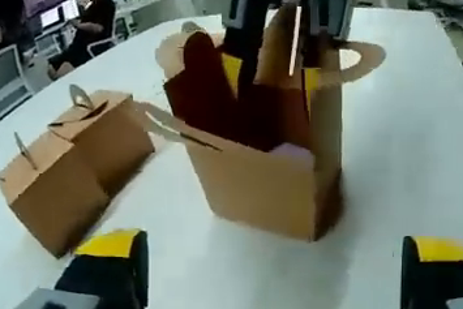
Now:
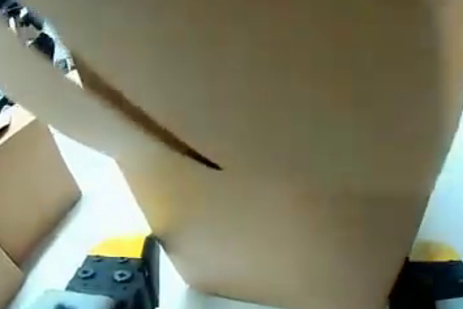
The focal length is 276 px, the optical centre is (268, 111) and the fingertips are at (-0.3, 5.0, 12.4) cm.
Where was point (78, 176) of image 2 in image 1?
[149, 137]
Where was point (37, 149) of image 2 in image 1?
[126, 118]
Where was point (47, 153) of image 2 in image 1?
[133, 121]
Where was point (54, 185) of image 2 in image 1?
[135, 142]
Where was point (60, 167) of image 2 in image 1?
[141, 130]
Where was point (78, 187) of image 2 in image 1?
[152, 143]
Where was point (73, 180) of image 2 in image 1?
[149, 139]
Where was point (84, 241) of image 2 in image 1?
[153, 179]
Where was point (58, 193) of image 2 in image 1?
[137, 147]
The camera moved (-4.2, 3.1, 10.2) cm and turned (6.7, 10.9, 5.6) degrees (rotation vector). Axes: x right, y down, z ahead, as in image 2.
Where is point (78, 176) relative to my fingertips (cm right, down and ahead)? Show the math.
In image 1: (149, 137)
Lens distortion: too large to triangulate
Depth ≈ 22.3 cm
Right of the camera ≈ -18.9 cm
Down from the camera ≈ 6.5 cm
Offset = (right, down, depth) - fingertips = (-18.9, 6.5, 22.3) - (-0.3, 5.0, 12.4) = (-18.6, 1.5, 9.9) cm
Between the fingers? no
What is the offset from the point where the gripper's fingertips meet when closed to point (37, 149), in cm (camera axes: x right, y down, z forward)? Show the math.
In image 1: (126, 118)
Lens distortion: too large to triangulate
Depth ≈ 15.4 cm
Right of the camera ≈ -17.6 cm
Down from the camera ≈ 2.9 cm
Offset = (right, down, depth) - fingertips = (-17.6, 2.9, 15.4) - (-0.3, 5.0, 12.4) = (-17.3, -2.1, 3.0) cm
Between the fingers? no
